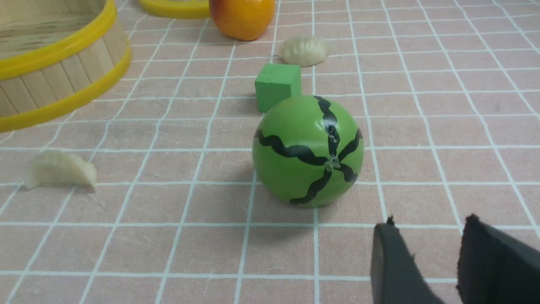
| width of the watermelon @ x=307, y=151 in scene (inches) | 2.8 |
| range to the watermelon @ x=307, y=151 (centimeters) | 22.7 |
